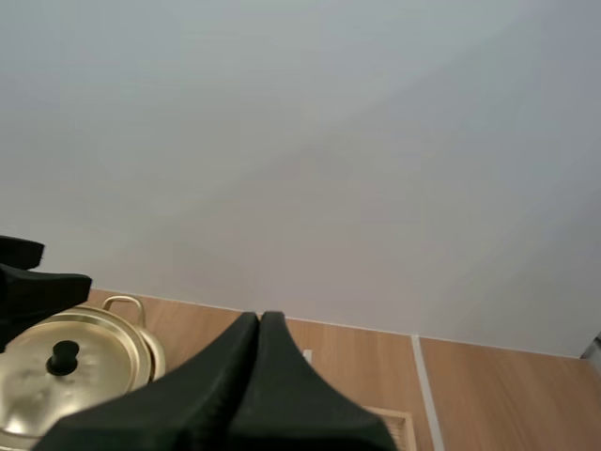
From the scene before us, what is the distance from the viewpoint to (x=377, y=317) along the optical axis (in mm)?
556

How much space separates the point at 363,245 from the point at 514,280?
21.1 centimetres

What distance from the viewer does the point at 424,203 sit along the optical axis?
1.465ft

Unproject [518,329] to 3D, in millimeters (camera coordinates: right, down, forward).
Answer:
(322, 149, 537)

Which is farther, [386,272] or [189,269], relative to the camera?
[189,269]

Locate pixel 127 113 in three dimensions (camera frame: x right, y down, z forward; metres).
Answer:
(-0.208, -0.137, 0.427)

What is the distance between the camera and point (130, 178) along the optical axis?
475 millimetres

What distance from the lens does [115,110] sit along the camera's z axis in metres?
0.428

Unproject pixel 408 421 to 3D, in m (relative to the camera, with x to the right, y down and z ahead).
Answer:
(0.122, 0.222, 0.418)

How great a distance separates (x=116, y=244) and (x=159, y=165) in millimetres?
161

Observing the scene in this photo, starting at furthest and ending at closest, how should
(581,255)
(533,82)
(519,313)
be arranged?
(519,313) > (581,255) > (533,82)

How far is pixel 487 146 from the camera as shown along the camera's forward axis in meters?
0.401

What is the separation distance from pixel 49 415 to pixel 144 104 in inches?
13.08

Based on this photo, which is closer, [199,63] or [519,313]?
[199,63]

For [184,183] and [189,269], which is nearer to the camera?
[184,183]

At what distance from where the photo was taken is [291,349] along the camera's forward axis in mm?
89

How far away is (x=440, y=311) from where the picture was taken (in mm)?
536

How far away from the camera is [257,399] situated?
6.1 cm

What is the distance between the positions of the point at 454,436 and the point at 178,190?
1.501 feet

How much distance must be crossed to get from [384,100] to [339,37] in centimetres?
7.9

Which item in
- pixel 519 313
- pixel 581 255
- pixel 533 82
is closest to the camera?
pixel 533 82

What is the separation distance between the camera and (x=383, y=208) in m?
0.456

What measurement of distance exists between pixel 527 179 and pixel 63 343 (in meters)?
0.529
